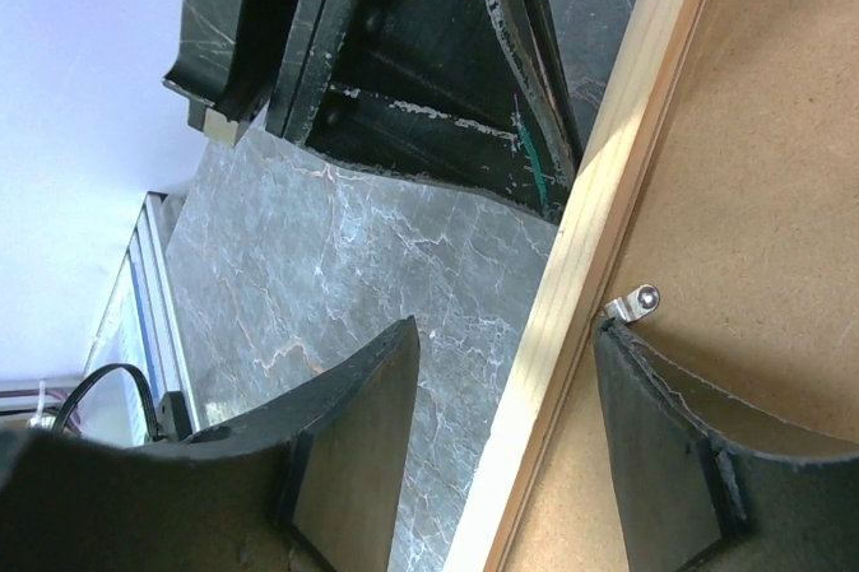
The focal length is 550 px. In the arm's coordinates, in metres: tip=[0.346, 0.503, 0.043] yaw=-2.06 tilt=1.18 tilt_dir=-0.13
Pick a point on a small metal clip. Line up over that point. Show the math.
Small metal clip: at (628, 307)
Where the gripper would land: (542, 331)
Offset right in the picture ≈ 0.025 m
Offset up in the picture ≈ 0.006 m
Picture right, in the arm's axes = (cos(yaw), sin(yaw)) = (cos(-2.06), sin(-2.06)) = (-0.470, -0.883)
Picture up, in the arm's axes = (-sin(yaw), cos(yaw)) = (0.883, -0.470)
Move = offset right · picture right + offset up · picture up = 0.025 · (-0.470, -0.883) + 0.006 · (0.883, -0.470) = (-0.006, -0.025) m
Goal = tip + move = (0.346, 0.503) + (-0.006, -0.025) = (0.340, 0.478) m
Distance to move = √((-0.006)² + (-0.025)²) = 0.026 m
Lined up already (within 0.02 m)? 0.026 ≥ 0.02, so no
